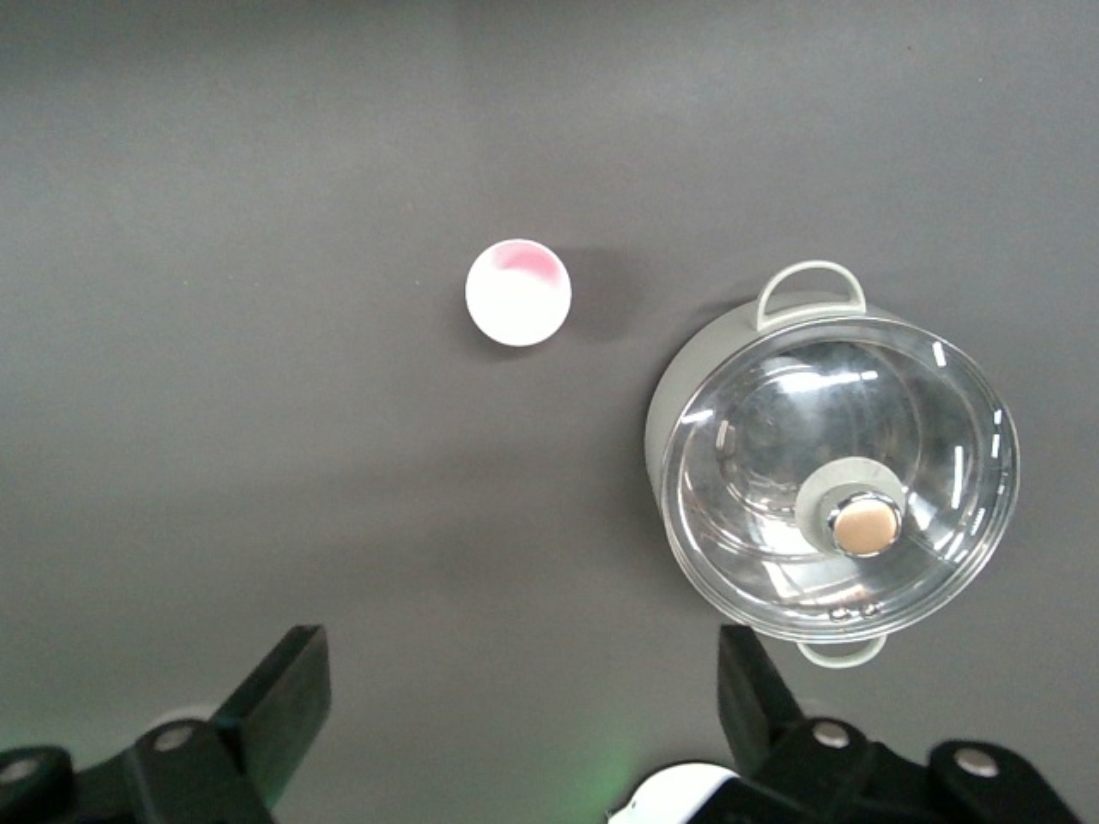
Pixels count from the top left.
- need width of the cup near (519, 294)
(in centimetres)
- Approximately 8.5 cm
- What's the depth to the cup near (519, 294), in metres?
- Approximately 0.537 m
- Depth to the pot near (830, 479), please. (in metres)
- Approximately 0.426 m
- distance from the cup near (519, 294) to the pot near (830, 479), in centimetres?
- Approximately 27.2 cm
